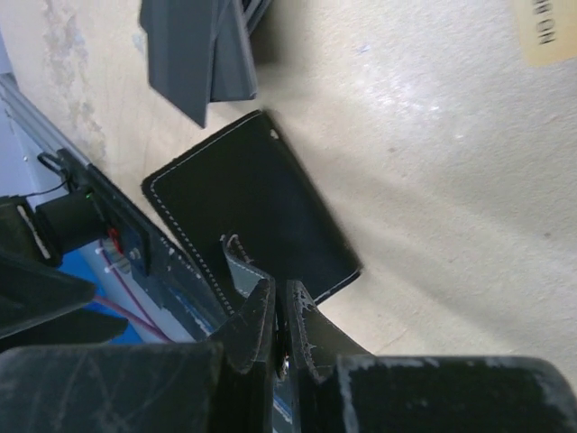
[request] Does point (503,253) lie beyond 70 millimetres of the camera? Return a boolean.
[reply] true
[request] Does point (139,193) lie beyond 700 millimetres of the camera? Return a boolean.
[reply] false
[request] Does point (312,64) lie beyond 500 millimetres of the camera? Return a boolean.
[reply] false
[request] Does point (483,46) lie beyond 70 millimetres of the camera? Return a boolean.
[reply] true
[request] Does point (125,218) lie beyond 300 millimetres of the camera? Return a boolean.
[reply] true
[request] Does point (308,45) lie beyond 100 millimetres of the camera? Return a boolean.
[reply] true
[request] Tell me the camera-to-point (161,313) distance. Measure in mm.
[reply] 483 millimetres from the camera.
